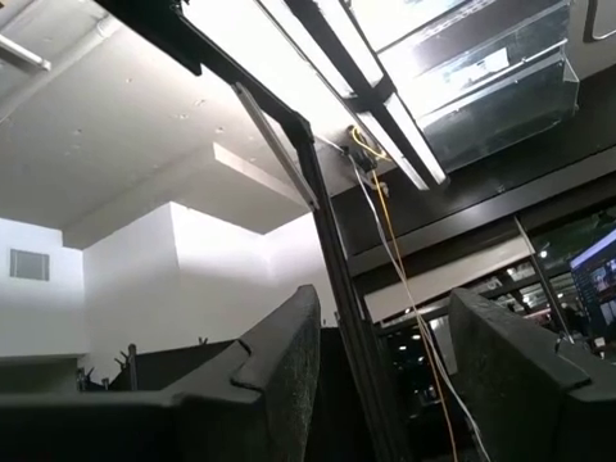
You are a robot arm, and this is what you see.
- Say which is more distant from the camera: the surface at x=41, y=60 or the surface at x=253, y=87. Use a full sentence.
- When the surface at x=41, y=60 and the surface at x=253, y=87 are compared by camera distance, the farther is the surface at x=41, y=60.
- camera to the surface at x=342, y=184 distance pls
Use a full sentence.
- Relative to the camera, the surface at x=342, y=184 sits at a depth of 4.23 m.
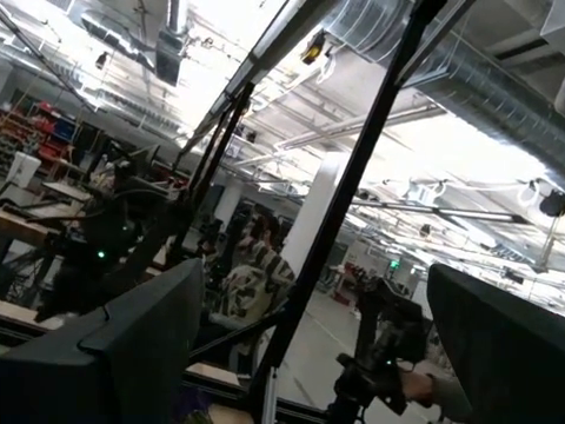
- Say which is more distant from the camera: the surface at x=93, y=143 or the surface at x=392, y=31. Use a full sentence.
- When the surface at x=93, y=143 and the surface at x=392, y=31 are compared by camera distance, the farther is the surface at x=93, y=143.
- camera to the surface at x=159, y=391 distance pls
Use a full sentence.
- Relative to the camera, the surface at x=159, y=391 sits at a depth of 0.08 m.
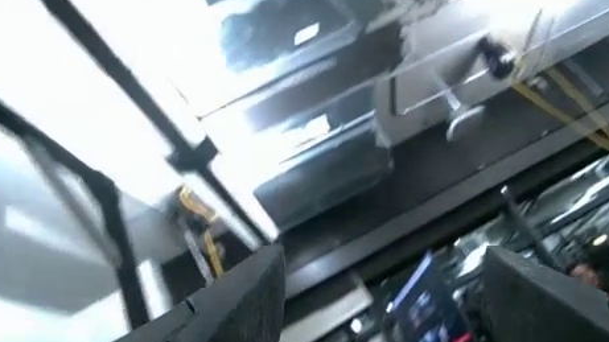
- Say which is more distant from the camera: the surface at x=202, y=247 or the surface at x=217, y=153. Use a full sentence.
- When the surface at x=202, y=247 and the surface at x=217, y=153 are compared by camera distance, the farther is the surface at x=202, y=247.
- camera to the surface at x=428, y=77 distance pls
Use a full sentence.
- Relative to the camera, the surface at x=428, y=77 sits at a depth of 3.63 m.
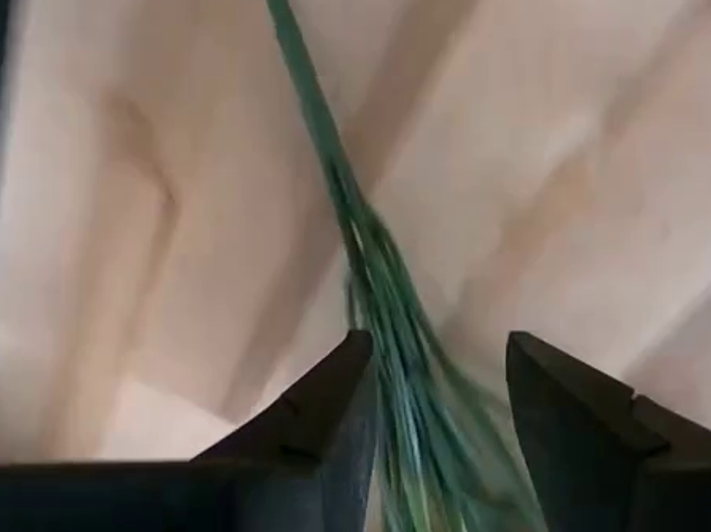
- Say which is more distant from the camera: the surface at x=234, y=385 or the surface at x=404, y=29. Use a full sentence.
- When the surface at x=234, y=385 and the surface at x=404, y=29 are compared by camera distance, the farther is the surface at x=234, y=385.
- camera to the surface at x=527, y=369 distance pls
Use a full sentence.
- Relative to the camera, the surface at x=527, y=369 sits at a depth of 0.09 m.
